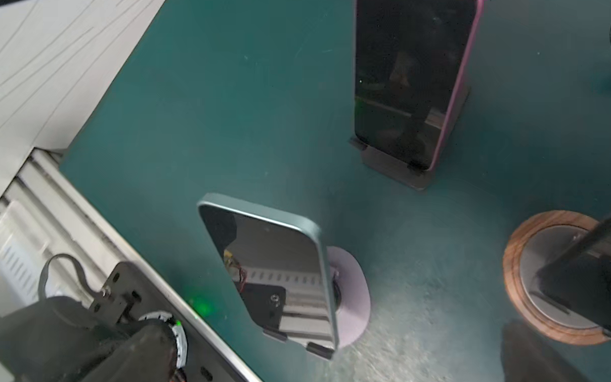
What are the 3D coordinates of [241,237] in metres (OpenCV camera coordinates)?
(-0.034, 0.022, 0.193)

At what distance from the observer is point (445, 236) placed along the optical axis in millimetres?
300

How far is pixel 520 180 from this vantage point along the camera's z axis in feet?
0.931

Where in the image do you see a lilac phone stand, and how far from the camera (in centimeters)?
[349, 296], 32.1 centimeters

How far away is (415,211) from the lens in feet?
1.023

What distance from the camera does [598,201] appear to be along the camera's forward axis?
26.2 centimetres

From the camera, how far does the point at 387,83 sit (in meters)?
0.222

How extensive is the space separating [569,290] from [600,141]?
0.145 meters

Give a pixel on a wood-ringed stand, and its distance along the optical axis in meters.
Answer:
(516, 261), 0.272 meters

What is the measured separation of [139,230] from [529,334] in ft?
1.355

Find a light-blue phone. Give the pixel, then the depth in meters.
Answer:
[273,276], 0.210 meters

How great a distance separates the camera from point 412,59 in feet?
0.644

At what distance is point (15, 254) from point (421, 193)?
51.1 centimetres

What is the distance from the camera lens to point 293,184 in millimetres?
359

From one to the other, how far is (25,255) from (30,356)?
0.311m

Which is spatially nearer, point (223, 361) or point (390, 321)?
point (390, 321)

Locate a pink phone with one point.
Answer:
(410, 61)

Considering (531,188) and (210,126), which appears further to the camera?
(210,126)

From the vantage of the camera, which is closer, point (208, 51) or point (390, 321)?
point (390, 321)

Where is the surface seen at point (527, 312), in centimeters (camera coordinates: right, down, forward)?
(17.5, 8.8, 26.7)

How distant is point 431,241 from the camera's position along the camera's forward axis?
11.95 inches
